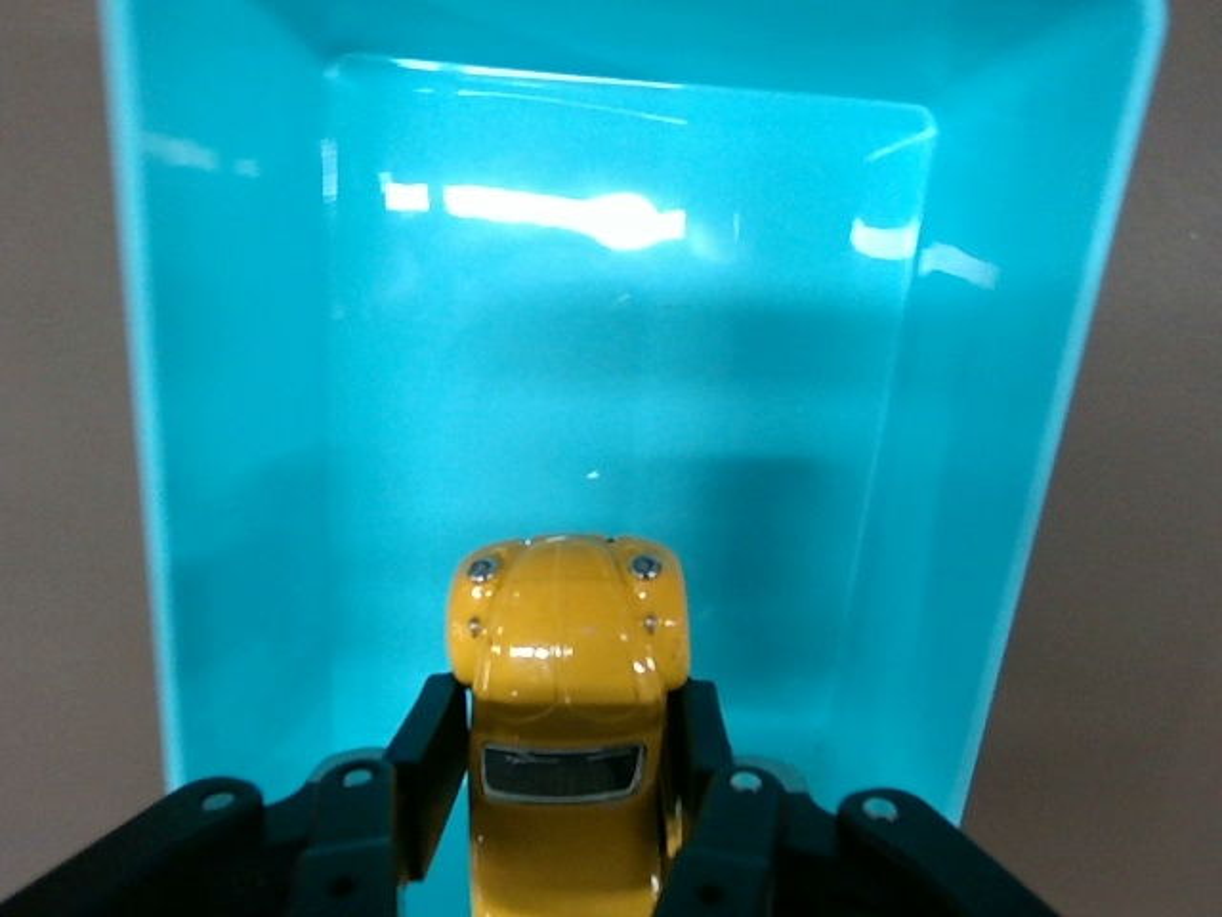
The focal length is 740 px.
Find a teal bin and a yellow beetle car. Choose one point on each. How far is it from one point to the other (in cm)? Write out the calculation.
Teal bin: at (728, 281), depth ≈ 27.9 cm
Yellow beetle car: at (569, 654), depth ≈ 13.3 cm
Gap in the image plane ≈ 11.5 cm
Depth gap = 27.9 - 13.3 = 14.6 cm
Distance = sqrt(gap in the image plane^2 + depth gap^2) = sqrt(11.5^2 + 14.6^2) = 18.6 cm
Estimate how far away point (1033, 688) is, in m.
0.320
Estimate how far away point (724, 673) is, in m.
0.319
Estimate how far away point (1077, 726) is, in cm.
32.5
